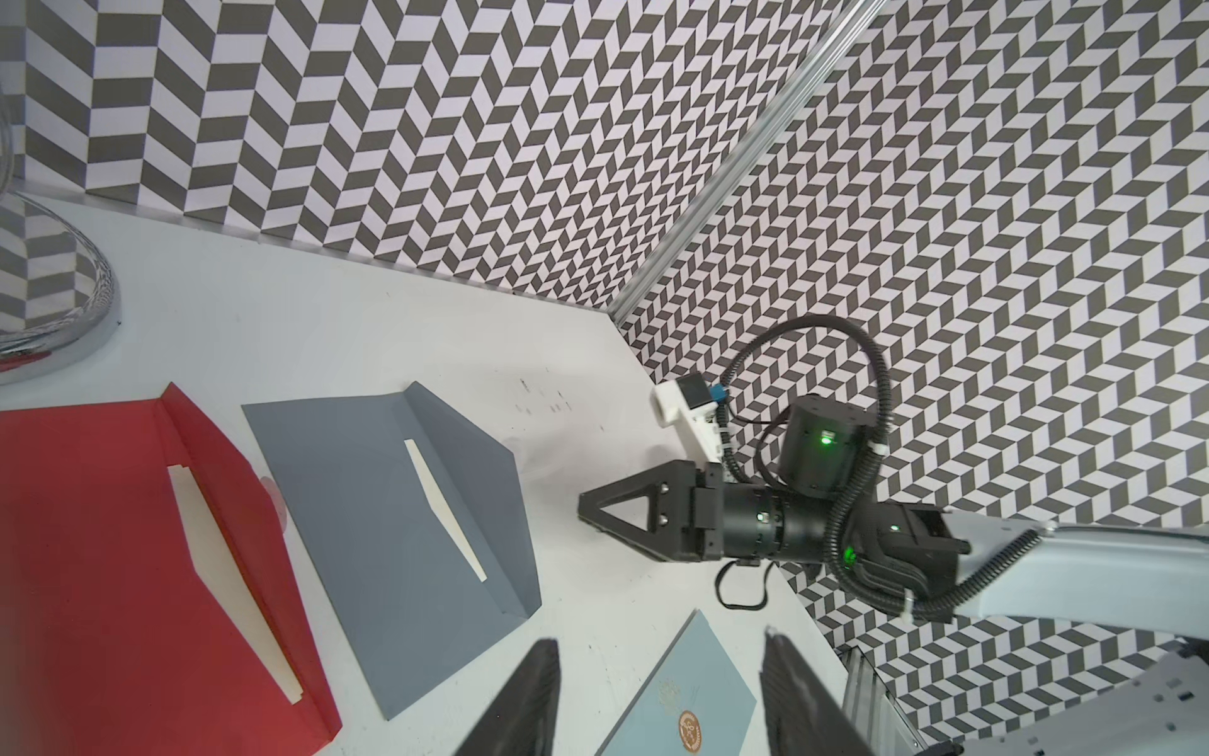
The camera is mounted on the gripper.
Prompt: Let me know the depth of the sealed light blue envelope located at x=687, y=695. Give it in inches. Answer in JSON.
Response: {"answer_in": 16.1}

Prompt: Between the sealed light blue envelope located at x=687, y=695 and the grey envelope located at x=392, y=524, what's the distance in inches? Answer in JSON.
Response: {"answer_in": 12.0}

Prompt: Need to know how long the grey envelope located at x=392, y=524 is before moving on. Give it in inches. Answer in JSON.
Response: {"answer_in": 8.8}

Prompt: At what distance from the camera does the grey envelope located at x=392, y=524 appear in inches? Answer in JSON.
Response: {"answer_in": 12.6}

